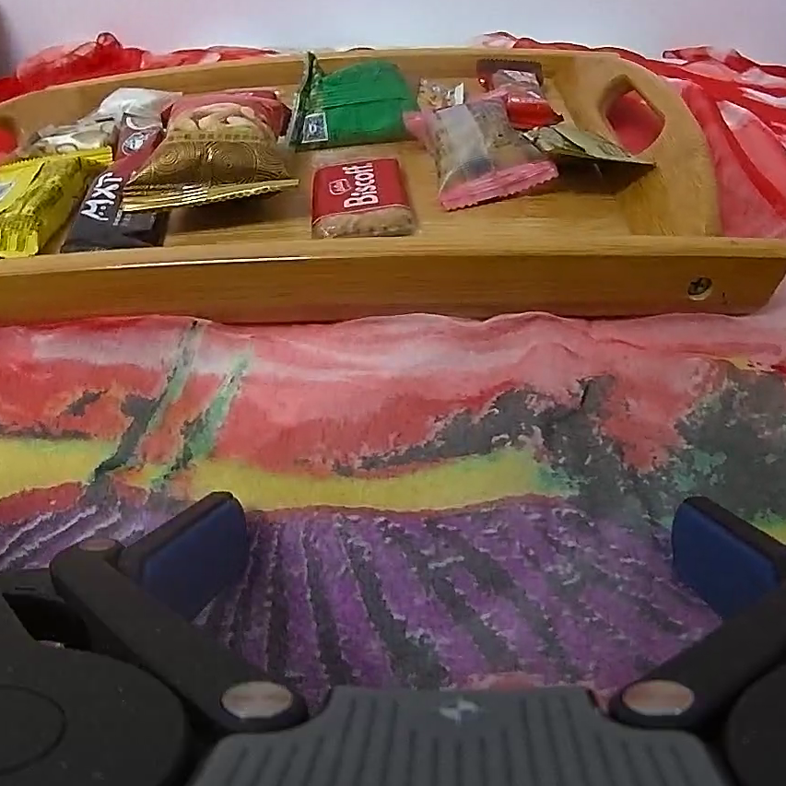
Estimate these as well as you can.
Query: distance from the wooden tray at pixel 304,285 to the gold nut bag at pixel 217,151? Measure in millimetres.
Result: 78 mm
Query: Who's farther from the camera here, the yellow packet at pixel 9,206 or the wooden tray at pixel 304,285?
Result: the yellow packet
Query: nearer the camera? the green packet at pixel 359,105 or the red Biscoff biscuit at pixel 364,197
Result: the red Biscoff biscuit
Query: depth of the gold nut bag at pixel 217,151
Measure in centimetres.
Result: 23.5 cm
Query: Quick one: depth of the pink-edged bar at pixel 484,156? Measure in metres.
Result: 0.258 m
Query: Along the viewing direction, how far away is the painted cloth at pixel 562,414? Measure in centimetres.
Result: 18.0 cm
